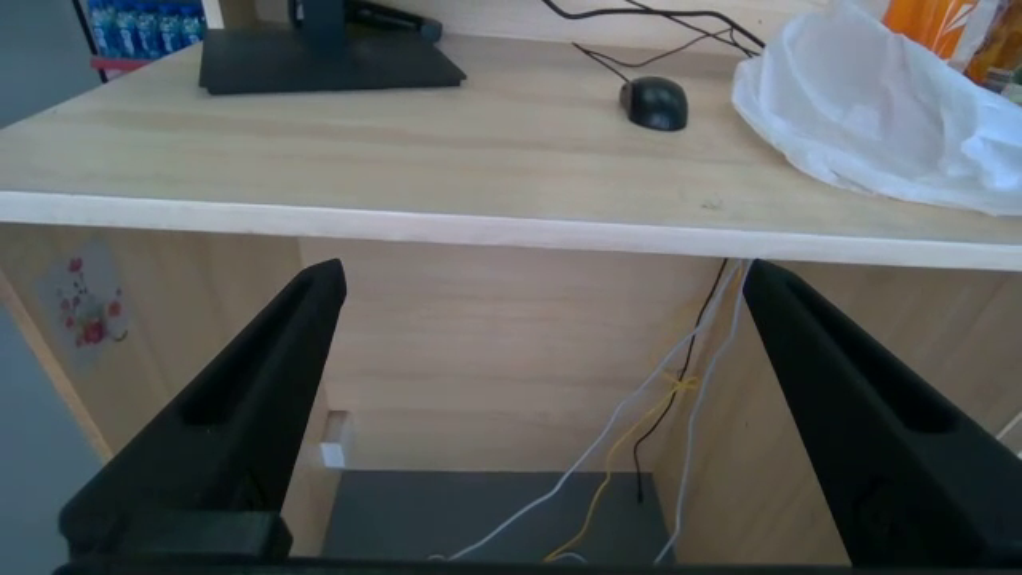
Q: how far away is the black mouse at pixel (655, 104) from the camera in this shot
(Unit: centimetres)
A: It's about 43.8 cm away.
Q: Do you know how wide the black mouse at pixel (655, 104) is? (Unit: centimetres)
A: Looks like 5.7 cm.
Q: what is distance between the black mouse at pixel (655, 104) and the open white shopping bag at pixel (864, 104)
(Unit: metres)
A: 0.151 m
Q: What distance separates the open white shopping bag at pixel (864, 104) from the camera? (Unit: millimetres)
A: It's about 354 mm away.
